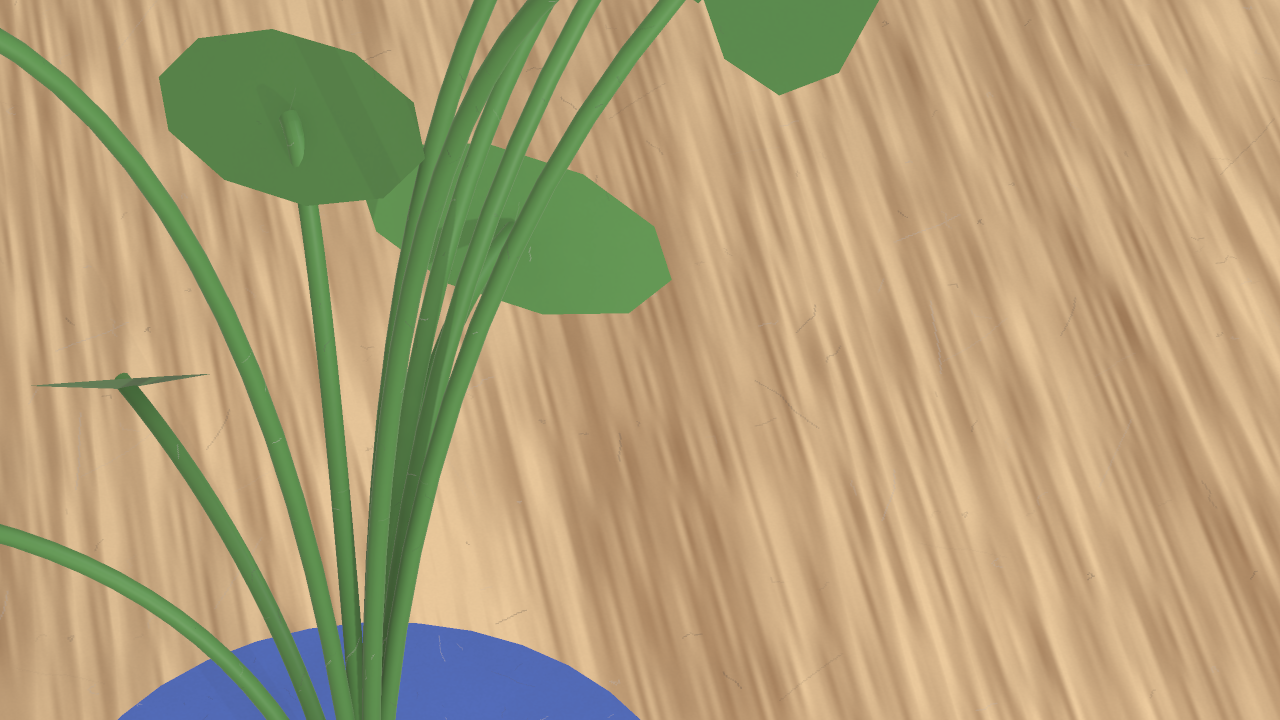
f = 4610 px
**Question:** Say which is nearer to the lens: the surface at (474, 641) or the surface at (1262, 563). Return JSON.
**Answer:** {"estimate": "surface at (474, 641)"}

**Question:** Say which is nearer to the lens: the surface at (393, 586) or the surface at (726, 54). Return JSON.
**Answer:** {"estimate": "surface at (726, 54)"}

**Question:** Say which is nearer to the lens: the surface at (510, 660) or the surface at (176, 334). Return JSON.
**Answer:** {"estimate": "surface at (510, 660)"}

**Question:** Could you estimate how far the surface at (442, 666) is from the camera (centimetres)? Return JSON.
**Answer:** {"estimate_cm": 103.2}

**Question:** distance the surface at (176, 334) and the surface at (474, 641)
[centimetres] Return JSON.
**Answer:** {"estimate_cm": 29.2}

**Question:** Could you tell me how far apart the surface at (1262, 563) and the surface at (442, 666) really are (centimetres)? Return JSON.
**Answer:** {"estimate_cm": 29.3}

